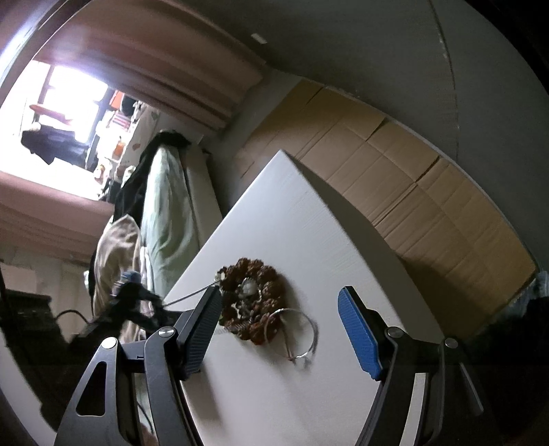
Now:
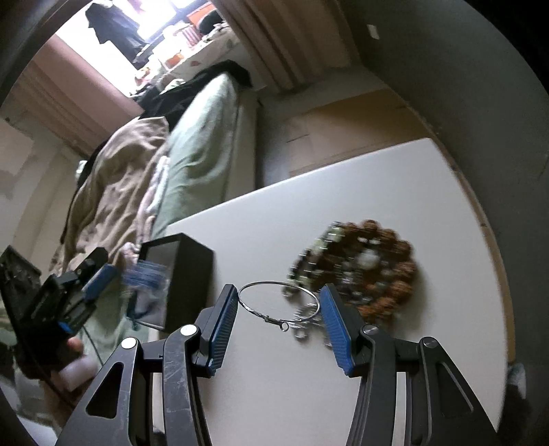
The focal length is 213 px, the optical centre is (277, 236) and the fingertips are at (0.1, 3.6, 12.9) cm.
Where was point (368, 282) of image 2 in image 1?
[255, 302]
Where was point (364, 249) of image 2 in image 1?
[245, 280]
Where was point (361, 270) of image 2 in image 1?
[247, 297]
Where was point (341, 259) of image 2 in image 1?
[237, 291]
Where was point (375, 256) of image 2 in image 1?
[250, 283]
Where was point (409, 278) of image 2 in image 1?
[272, 294]
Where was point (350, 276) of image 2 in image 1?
[243, 303]
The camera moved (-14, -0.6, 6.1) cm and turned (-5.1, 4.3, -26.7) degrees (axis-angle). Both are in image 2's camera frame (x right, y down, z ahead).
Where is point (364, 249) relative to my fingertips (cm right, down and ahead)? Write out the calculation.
Match in image 1: (245, 280)
Lens distortion: small
Corrected for the turn = (245, 280) rotated by (5.1, -4.3, 26.7) degrees = (217, 239)
Shift in x = 217 - 364 = -147 px
Pixels from centre = 217 - 277 = -60 px
Depth = (focal length × move right - pixels from centre × move ahead) / shift = (213 × (-14) - (-60) × 6.1) / (-147) = (-2982 - (-366)) / (-147) = -2616 / (-147) = 17.8 cm
Right of the camera ≈ 7.8 cm
Down from the camera ≈ 1.2 cm
From the fingertips = (right, down, depth) - fingertips = (7.8, 1.2, 17.8) - (0.1, 3.6, 12.9) = (7.7, -2.4, 4.9) cm
Between the fingers? no
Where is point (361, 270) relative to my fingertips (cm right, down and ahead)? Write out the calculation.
Match in image 1: (247, 297)
Lens distortion: small
Corrected for the turn = (247, 297) rotated by (5.1, -4.3, 26.7) degrees = (212, 255)
Shift in x = 212 - 361 = -149 px
Pixels from centre = 212 - 277 = -65 px
Depth = (focal length × move right - pixels from centre × move ahead) / shift = (213 × (-14) - (-65) × 6.1) / (-149) = (-2982 - (-396.5)) / (-149) = -2585.5 / (-149) = 17.4 cm
Right of the camera ≈ 7.3 cm
Down from the camera ≈ 3.0 cm
From the fingertips = (right, down, depth) - fingertips = (7.3, 3.0, 17.4) - (0.1, 3.6, 12.9) = (7.2, -0.6, 4.5) cm
Between the fingers? no
